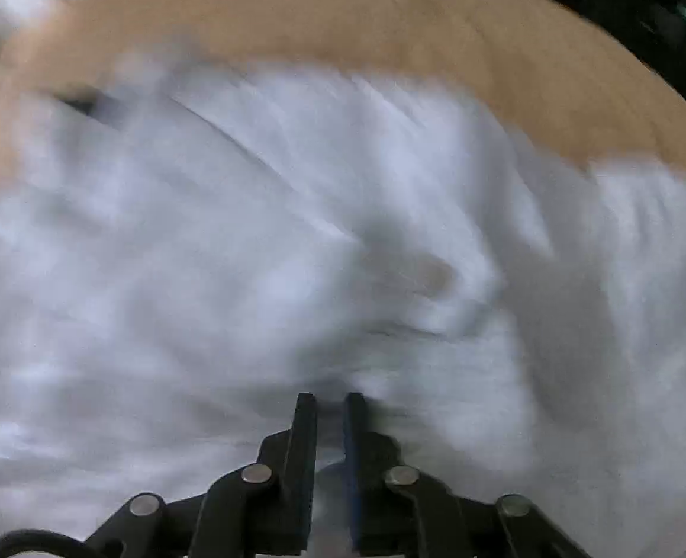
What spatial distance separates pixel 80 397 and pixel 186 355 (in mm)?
50

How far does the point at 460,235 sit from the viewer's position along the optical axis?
0.118 meters

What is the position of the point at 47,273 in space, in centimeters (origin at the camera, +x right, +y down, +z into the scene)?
(-11.8, -0.5, 11.0)

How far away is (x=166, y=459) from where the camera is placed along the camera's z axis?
0.324 ft

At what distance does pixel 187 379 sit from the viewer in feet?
0.351

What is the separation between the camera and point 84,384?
0.342 ft

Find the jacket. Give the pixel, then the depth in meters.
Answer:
[213, 251], 0.115 meters

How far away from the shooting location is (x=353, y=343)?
0.110 metres

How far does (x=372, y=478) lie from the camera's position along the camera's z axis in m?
0.071

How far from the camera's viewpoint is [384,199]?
0.399ft

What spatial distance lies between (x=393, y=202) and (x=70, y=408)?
0.142 m

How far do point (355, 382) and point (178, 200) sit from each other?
0.088m

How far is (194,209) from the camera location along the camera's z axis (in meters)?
0.119

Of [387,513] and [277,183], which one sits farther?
[277,183]

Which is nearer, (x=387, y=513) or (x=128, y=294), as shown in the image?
(x=387, y=513)

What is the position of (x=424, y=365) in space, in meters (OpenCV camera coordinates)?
(0.026, 0.027, 0.112)

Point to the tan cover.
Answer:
(392, 9)

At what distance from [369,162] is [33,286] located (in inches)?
5.66
